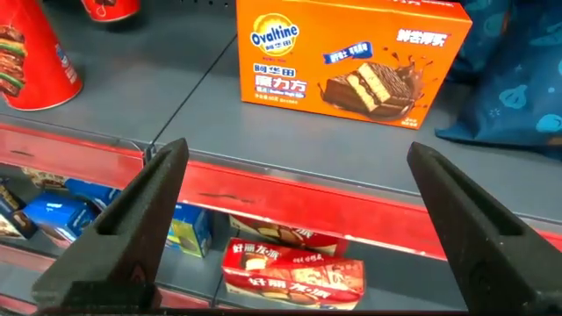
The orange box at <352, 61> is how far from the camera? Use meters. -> 0.243 m
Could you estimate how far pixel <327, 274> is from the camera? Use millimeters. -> 479 mm
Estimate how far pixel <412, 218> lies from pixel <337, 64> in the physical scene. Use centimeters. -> 14.2 cm
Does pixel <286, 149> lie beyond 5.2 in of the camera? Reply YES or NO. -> YES
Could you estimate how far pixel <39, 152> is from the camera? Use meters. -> 0.275 m
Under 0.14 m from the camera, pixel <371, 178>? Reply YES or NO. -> NO
